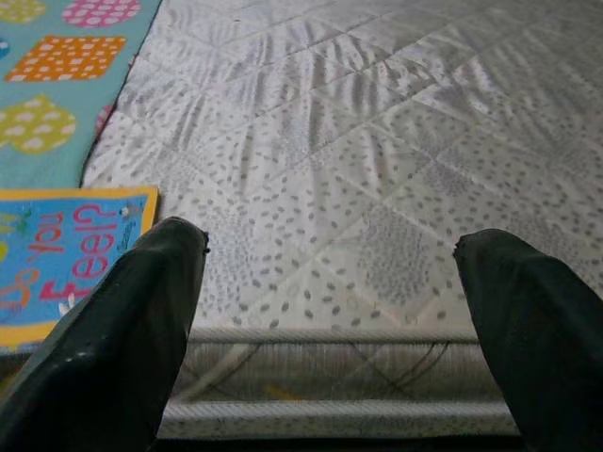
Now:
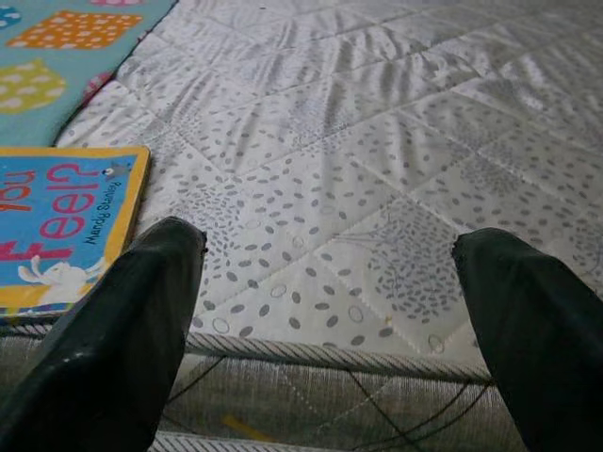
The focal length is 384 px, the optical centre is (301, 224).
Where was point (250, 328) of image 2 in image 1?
[276, 320]
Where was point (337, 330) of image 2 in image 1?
[340, 316]
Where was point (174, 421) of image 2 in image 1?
[227, 393]
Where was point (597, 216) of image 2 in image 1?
[526, 207]
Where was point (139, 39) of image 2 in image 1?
[130, 64]
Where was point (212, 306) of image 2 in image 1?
[245, 307]
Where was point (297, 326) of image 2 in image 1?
[311, 316]
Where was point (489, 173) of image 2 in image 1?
[445, 177]
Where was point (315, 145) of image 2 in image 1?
[304, 163]
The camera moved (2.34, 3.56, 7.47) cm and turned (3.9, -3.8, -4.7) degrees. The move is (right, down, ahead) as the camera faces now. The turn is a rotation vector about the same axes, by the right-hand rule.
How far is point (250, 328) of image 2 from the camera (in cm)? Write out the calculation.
In image 1: (276, 320)
Lens distortion: small
With the camera's turn undone = (276, 320) rotated by (-3.9, 3.8, 4.7) degrees = (292, 347)
Disparity in x = 292 − 250 = 42 px
Pixels from centre = 292 − 301 = -9 px
Depth = (focal length × move right − pixels from centre × move ahead) ÷ disparity = (384 × 2.34 − (-9) × 7.47) ÷ 42 = (898.56 − (-67.23)) ÷ 42 = 965.79 ÷ 42 = 23.0 cm
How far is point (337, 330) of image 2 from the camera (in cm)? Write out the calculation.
In image 1: (340, 316)
Lens distortion: small
With the camera's turn undone = (340, 316) rotated by (-3.9, 3.8, 4.7) degrees = (358, 349)
Disparity in x = 358 − 337 = 21 px
Pixels from centre = 358 − 301 = 57 px
Depth = (focal length × move right − pixels from centre × move ahead) ÷ disparity = (384 × 2.34 − 57 × 7.47) ÷ 21 = (898.56 − 425.79) ÷ 21 = 472.77 ÷ 21 = 22.5 cm
